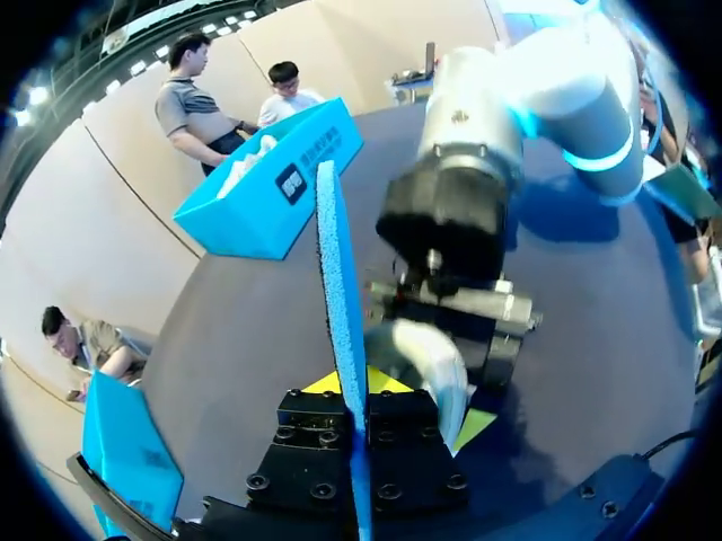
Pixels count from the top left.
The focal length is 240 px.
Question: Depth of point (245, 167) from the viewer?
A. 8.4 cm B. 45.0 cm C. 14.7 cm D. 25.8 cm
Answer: B. 45.0 cm

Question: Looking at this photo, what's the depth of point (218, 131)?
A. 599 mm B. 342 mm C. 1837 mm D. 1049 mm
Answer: D. 1049 mm

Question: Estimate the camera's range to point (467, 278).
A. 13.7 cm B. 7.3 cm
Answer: A. 13.7 cm

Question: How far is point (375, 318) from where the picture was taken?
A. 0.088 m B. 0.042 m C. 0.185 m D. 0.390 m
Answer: C. 0.185 m

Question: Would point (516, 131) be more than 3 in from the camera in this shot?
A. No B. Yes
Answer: B. Yes

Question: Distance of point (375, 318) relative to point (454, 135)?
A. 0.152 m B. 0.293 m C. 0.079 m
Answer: A. 0.152 m

